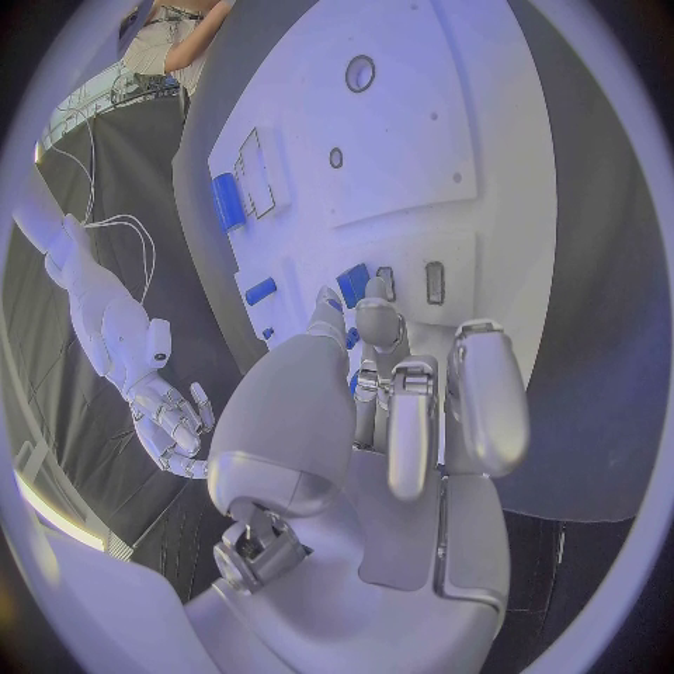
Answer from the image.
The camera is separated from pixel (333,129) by 104 mm.
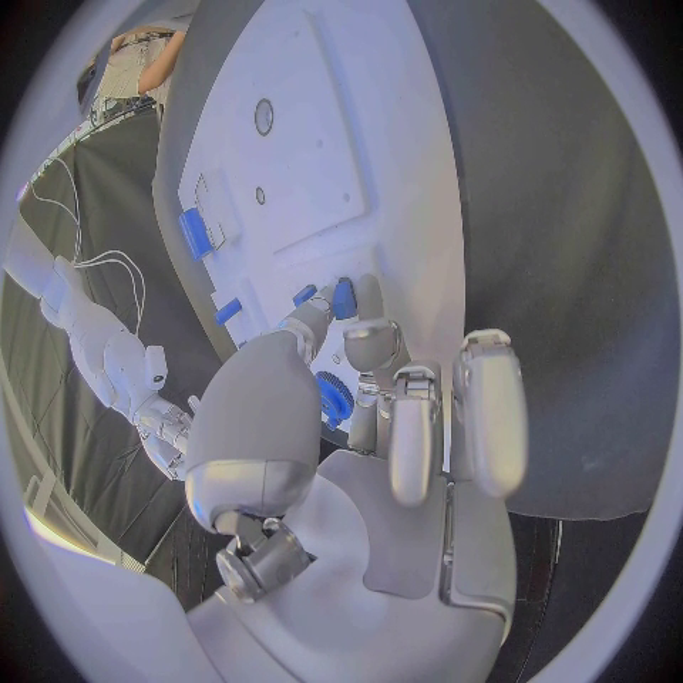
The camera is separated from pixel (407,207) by 89 mm.
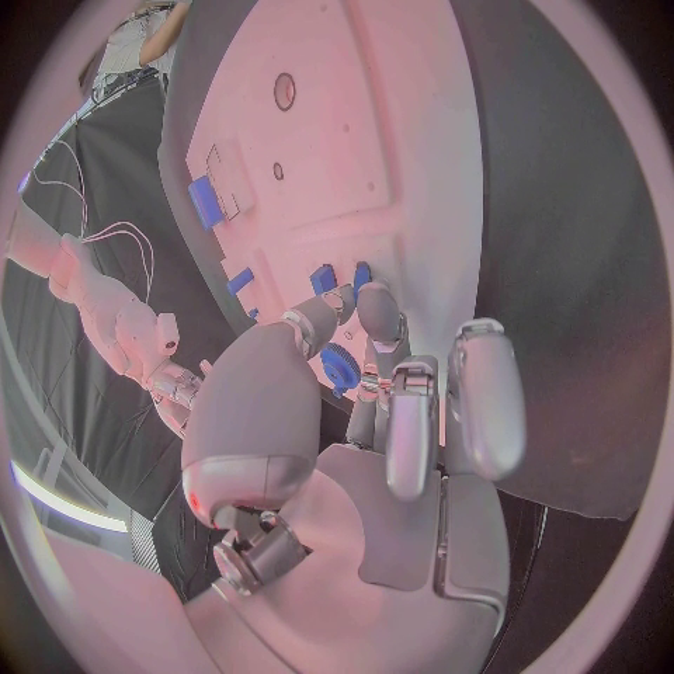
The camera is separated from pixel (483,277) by 93 mm.
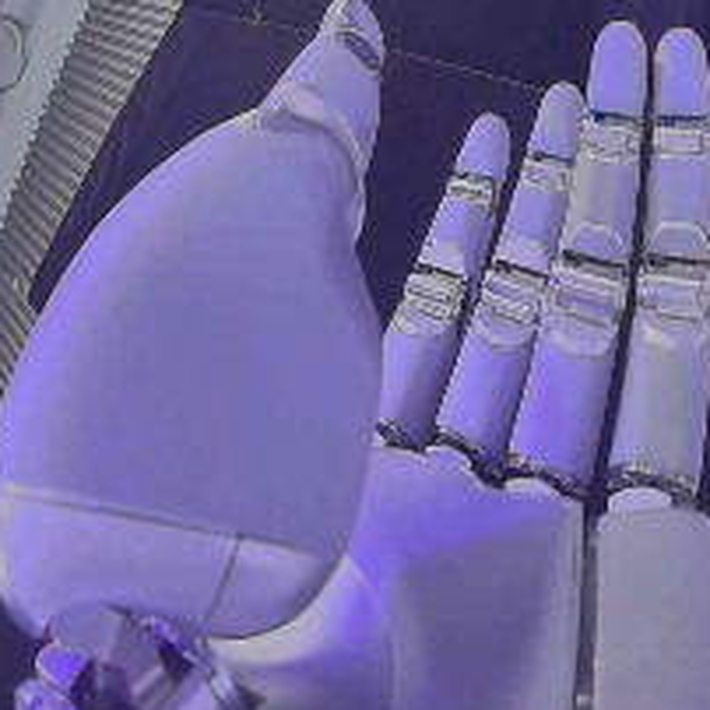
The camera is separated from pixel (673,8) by 585 mm.
